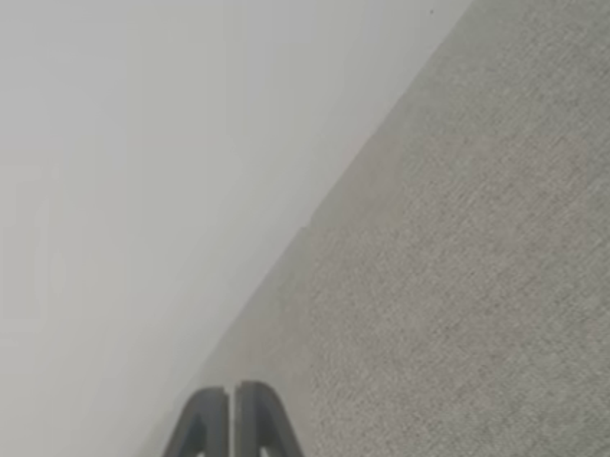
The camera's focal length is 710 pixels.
Estimate the distance from the camera to the spot at (533, 414).
The depth is 21.1 centimetres.
Estimate the distance from the camera to the spot at (338, 390).
The depth is 30.3 centimetres.
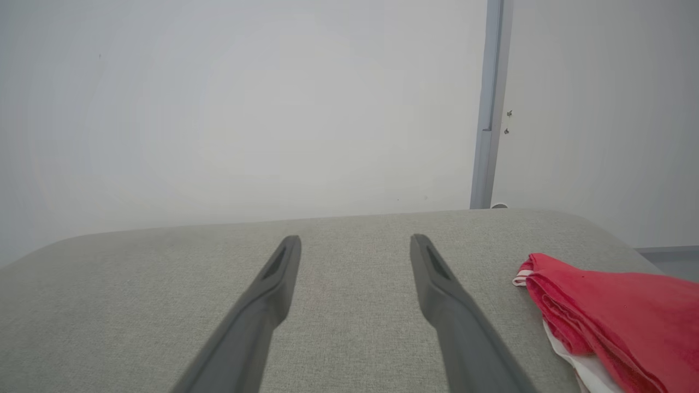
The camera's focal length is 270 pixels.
Estimate the distance from the camera to the spot at (164, 36).
The depth is 53.9 centimetres.
Estimate the distance from the camera to the spot at (94, 137).
The depth is 64.0 centimetres.
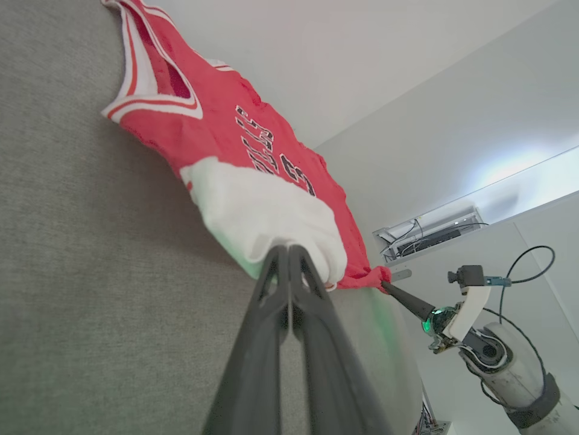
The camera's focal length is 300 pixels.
Estimate the distance from the camera to the spot at (63, 93).
The depth is 18.0 centimetres.
Estimate the distance from the camera to the spot at (90, 368).
The depth is 13.5 centimetres.
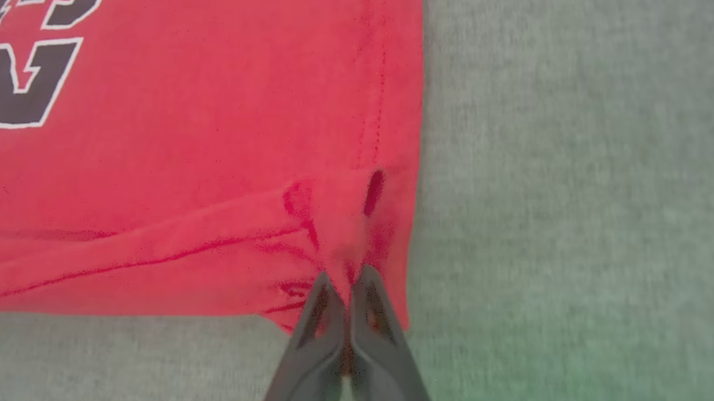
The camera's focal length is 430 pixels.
Estimate the distance from the camera to the spot at (63, 236).
The depth is 14.2 centimetres.
Estimate the distance from the camera to the spot at (563, 227).
The depth is 11.6 centimetres.
